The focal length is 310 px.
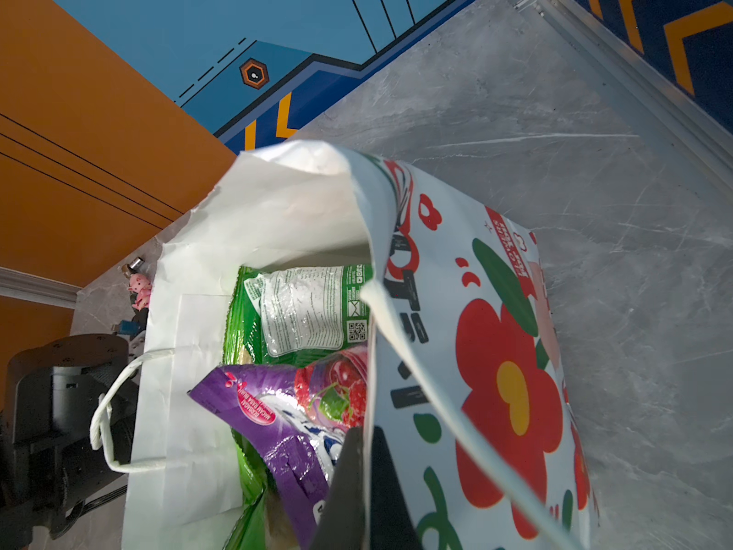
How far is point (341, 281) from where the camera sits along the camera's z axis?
7.84 inches

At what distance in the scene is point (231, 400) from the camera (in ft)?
0.61

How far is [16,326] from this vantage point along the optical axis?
685 millimetres

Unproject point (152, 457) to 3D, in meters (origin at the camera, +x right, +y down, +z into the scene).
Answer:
(-0.147, 0.117, 0.213)

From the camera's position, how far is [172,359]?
22.9 cm

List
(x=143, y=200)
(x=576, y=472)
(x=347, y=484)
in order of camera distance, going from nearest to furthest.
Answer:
(x=347, y=484) → (x=576, y=472) → (x=143, y=200)

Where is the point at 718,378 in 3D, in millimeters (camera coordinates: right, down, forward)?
(274, 75, 245)

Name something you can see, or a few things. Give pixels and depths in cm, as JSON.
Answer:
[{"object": "green packet", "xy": [305, 309], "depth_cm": 20.7}]

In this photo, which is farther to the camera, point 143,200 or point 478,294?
point 143,200

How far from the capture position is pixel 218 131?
1.854 feet

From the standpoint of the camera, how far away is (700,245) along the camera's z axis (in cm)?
27.2

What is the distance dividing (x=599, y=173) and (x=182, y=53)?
1.901 ft

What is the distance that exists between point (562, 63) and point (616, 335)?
0.31 m

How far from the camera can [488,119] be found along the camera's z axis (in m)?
0.41

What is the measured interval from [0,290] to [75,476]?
2.465 feet

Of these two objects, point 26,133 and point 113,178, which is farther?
point 113,178

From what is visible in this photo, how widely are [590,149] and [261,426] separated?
404 millimetres

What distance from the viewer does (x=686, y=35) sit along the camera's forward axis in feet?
1.06
